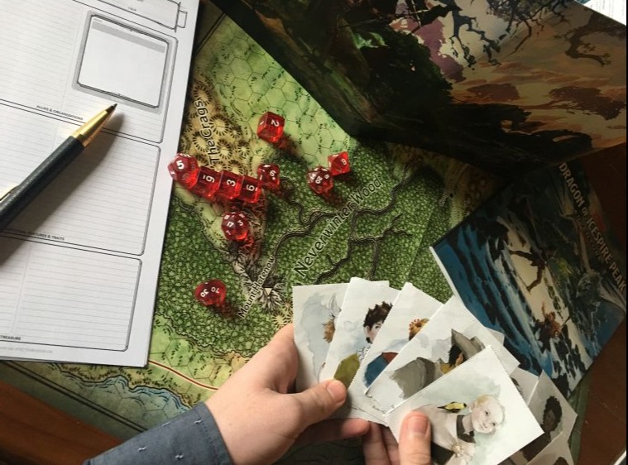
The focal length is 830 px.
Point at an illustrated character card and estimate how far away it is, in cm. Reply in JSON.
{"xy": [436, 355], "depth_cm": 48.1}
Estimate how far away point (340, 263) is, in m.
0.496
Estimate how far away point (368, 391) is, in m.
0.467
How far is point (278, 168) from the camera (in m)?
0.493
